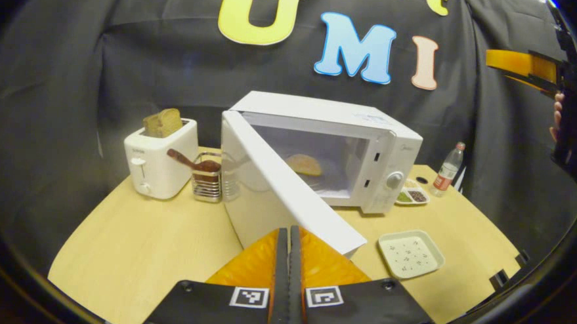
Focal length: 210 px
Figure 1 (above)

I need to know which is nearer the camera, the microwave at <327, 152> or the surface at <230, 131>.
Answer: The surface at <230, 131> is closer to the camera.
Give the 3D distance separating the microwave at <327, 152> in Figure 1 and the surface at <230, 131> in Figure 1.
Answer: Somewhere around 0.395 metres.
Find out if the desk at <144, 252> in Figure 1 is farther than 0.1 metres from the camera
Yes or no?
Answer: yes
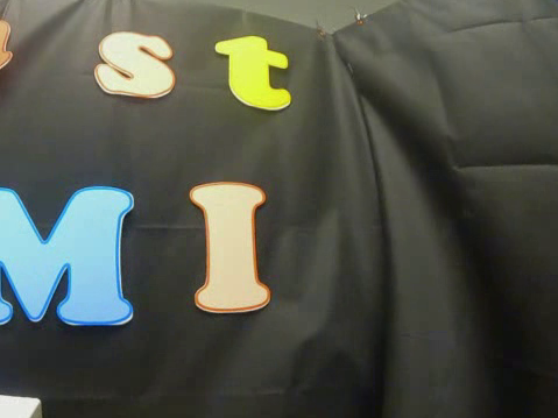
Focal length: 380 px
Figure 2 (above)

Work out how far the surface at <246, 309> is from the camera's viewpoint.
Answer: The depth is 0.725 metres.
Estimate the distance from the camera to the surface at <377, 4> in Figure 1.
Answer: Its depth is about 0.620 metres.
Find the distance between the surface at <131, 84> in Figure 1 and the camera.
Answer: 0.602 metres or so.
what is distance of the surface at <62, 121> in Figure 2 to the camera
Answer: 0.656 metres from the camera.
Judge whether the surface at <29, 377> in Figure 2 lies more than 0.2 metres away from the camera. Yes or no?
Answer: yes
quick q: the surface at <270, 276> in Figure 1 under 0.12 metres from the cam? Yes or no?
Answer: yes
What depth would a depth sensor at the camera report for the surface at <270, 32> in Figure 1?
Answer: About 0.638 metres.
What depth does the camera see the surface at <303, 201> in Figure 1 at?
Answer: 0.177 metres.
